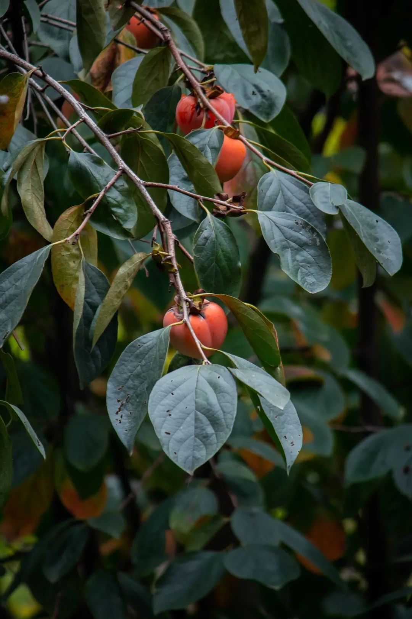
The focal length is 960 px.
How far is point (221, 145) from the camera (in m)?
1.046
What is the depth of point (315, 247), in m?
0.974
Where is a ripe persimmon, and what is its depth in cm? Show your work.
Position in the image: (201, 327)
Opposite edges: (170, 334), (227, 323)
Span in pixels = √((227 − 170)² + (334 − 323)²) = 58 px
Physical span ≈ 5.6 cm
Distance = focal length × physical span ÷ span in pixels = 960 × 5.6 ÷ 58 = 92.7 cm
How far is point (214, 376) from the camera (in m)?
0.852
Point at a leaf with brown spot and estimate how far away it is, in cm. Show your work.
Position in the image: (71, 252)
Opposite edges: (65, 302), (77, 205)
Span in pixels = √((77 − 65)² + (302 − 205)²) = 98 px
Physical span ≈ 9.8 cm
Distance = focal length × physical span ÷ span in pixels = 960 × 9.8 ÷ 98 = 96.0 cm
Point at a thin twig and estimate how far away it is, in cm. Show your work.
Position in the image: (93, 207)
Opposite edges: (70, 242), (121, 167)
Span in pixels = √((121 − 70)² + (242 − 167)²) = 91 px
Physical span ≈ 8.8 cm
Distance = focal length × physical span ÷ span in pixels = 960 × 8.8 ÷ 91 = 92.8 cm
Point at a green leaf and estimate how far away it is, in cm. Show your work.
Position in the image: (136, 383)
Opposite edges: (118, 436), (153, 331)
Span in pixels = √((153 − 118)² + (436 − 331)²) = 111 px
Physical span ≈ 10.4 cm
Distance = focal length × physical span ÷ span in pixels = 960 × 10.4 ÷ 111 = 89.9 cm
